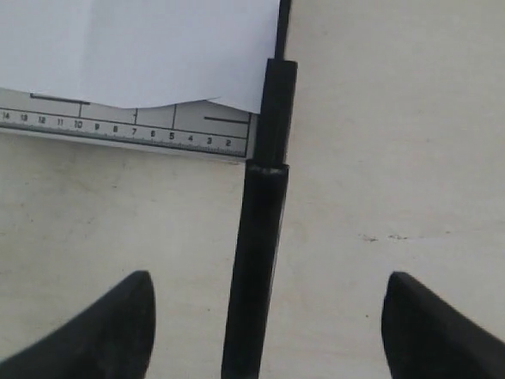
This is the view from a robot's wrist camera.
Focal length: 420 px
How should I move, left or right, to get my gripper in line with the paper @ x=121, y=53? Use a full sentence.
With respect to the fingers, the paper @ x=121, y=53 is located on the left.
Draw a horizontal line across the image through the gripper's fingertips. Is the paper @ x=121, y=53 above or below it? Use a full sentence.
In the image, the paper @ x=121, y=53 is above the gripper's fingertips.
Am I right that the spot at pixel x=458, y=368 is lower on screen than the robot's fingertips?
Yes.
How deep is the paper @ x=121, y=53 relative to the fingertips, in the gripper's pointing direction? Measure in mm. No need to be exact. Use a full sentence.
The fingertips would draw level with the paper @ x=121, y=53 after a forward move of 132 mm.
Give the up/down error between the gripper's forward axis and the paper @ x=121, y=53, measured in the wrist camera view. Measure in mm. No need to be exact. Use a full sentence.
The vertical component of the paper @ x=121, y=53's offset from the gripper axis, in the wrist image, is 62 mm up.
